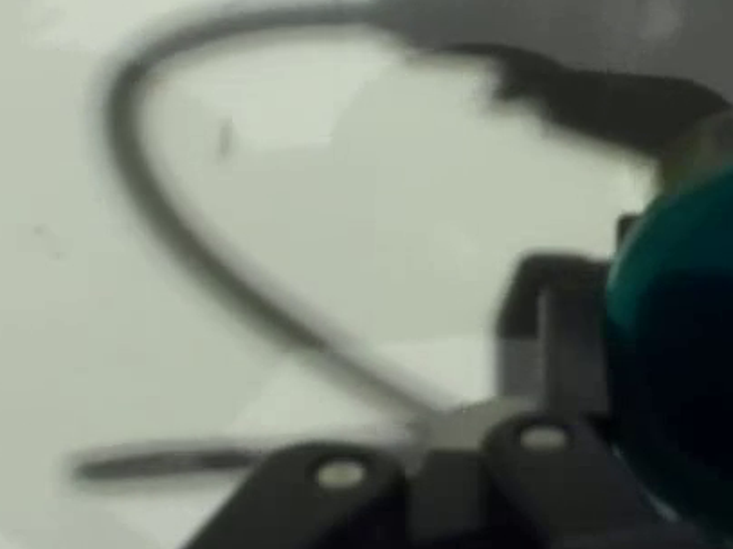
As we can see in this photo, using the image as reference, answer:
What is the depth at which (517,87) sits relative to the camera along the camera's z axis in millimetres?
232

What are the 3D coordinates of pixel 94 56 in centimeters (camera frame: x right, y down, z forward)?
(-4.8, -4.0, 24.7)

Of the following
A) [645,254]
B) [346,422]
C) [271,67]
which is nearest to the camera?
[645,254]

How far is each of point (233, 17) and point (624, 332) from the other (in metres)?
0.110

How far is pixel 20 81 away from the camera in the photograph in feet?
0.825

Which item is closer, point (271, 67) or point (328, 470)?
point (328, 470)

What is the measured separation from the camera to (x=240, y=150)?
0.247m

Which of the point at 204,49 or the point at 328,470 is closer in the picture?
the point at 328,470

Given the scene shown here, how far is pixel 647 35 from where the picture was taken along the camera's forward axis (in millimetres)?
224

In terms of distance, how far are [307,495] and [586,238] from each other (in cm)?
13.3

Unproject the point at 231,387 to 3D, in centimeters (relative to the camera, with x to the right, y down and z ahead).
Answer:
(-2.5, 2.2, 26.5)

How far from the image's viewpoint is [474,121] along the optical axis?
0.236 m

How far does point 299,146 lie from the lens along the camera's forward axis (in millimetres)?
244

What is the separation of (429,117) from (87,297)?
3.01 inches

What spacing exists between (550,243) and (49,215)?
95 mm

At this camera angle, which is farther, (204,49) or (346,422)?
(346,422)

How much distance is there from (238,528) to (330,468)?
1.0 centimetres

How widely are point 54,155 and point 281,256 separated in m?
0.046

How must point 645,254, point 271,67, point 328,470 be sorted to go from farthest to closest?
1. point 271,67
2. point 645,254
3. point 328,470

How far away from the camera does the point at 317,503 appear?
115mm

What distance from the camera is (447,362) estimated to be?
0.832ft

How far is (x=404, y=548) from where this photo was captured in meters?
0.117

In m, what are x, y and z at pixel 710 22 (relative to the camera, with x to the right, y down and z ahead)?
(0.059, -0.044, 0.221)
